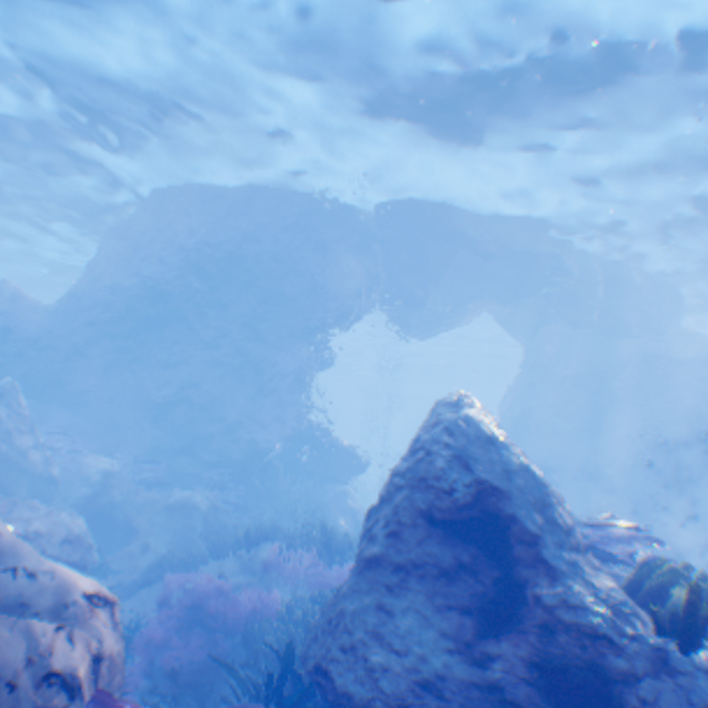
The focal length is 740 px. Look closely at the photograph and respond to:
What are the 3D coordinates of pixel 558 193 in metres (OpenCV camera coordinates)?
(6.11, -4.94, 23.56)

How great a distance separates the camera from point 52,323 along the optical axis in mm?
22541

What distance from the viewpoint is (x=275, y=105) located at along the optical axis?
18.9 meters

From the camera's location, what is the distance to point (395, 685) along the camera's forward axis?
6.80m

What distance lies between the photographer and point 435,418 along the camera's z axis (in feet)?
28.9

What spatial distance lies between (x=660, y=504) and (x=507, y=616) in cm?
2370

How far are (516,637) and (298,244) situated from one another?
19510 mm

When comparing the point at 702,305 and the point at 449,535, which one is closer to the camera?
the point at 449,535

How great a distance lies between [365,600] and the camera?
7756 mm

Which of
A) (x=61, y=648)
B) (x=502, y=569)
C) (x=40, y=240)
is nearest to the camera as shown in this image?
(x=61, y=648)

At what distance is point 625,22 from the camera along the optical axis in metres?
14.8

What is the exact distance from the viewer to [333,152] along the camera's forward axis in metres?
21.6

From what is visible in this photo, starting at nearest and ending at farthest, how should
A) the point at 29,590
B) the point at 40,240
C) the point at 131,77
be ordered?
the point at 29,590 < the point at 131,77 < the point at 40,240

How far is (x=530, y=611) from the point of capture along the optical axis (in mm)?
7009

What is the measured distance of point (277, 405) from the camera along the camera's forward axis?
24.5 meters

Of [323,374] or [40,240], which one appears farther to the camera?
[323,374]

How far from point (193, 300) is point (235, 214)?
3.17m

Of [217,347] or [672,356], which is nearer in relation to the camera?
[217,347]

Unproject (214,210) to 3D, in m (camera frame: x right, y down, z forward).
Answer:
(-4.68, -4.76, 24.04)

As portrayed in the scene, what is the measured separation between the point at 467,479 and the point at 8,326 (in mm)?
18651

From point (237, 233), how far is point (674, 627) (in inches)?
782

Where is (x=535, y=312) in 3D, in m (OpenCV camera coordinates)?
(7.09, -1.71, 30.85)

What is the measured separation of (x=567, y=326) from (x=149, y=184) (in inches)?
702
